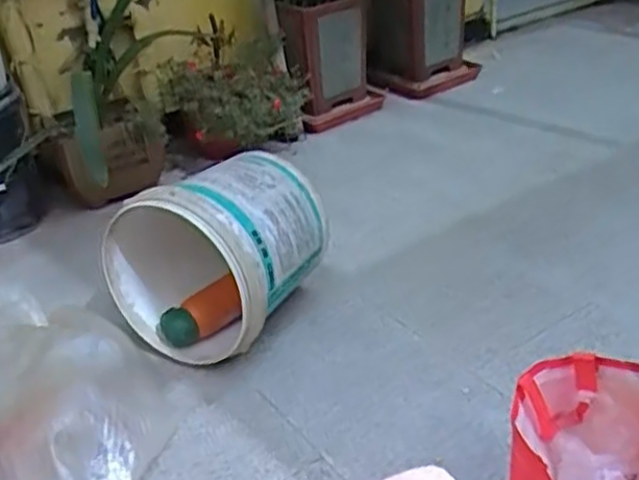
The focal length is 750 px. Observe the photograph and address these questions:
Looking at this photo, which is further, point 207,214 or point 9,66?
point 9,66

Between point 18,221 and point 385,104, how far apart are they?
1.202 meters

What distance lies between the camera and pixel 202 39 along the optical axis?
2.173m

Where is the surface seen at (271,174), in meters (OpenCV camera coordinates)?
(-0.089, -0.121, 1.395)

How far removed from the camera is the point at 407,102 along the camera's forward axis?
245.7 centimetres

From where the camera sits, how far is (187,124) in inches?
77.35

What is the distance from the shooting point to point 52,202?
6.002 feet

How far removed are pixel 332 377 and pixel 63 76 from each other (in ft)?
4.280

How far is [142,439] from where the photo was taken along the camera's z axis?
1.127 metres

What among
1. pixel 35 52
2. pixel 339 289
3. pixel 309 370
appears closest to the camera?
pixel 309 370

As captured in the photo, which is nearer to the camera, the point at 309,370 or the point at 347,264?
the point at 309,370

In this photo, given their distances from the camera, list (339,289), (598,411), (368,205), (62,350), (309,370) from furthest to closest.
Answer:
(368,205) → (339,289) → (309,370) → (62,350) → (598,411)

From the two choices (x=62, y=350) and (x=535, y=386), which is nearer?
(x=535, y=386)

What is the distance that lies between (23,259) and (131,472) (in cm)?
74.6

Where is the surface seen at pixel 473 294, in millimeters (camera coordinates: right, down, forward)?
(293, 104, 1437)

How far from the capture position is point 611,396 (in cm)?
94.8

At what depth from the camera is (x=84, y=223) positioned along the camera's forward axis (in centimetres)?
189.1

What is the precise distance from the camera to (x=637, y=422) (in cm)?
94.1

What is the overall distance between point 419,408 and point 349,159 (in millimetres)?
894

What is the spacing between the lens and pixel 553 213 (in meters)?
1.638

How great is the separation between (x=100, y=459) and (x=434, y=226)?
848 millimetres

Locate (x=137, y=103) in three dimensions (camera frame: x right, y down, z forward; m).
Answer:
(-0.481, -0.358, 1.980)

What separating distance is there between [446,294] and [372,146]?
2.200 ft
